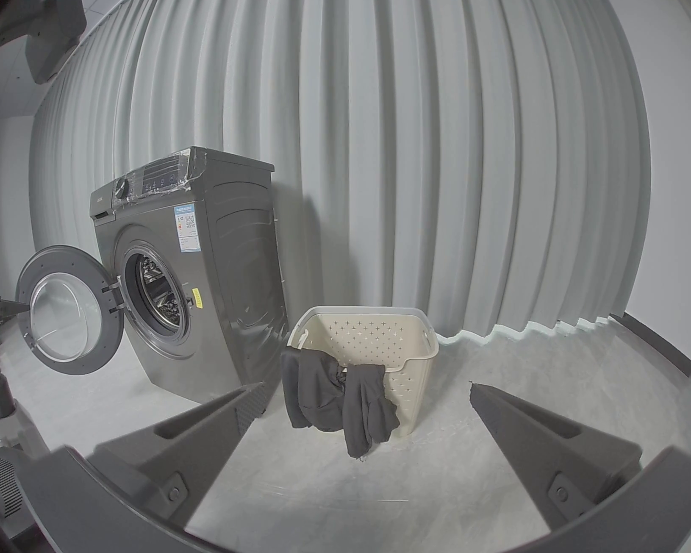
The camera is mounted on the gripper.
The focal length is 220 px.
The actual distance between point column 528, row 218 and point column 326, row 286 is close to 104 centimeters.
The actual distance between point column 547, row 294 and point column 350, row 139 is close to 132 centimeters.
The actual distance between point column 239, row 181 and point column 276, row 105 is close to 50 centimeters.
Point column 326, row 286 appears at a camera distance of 103 centimeters.
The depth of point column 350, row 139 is 88 centimeters.
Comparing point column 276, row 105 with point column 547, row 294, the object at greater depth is point column 547, row 294.
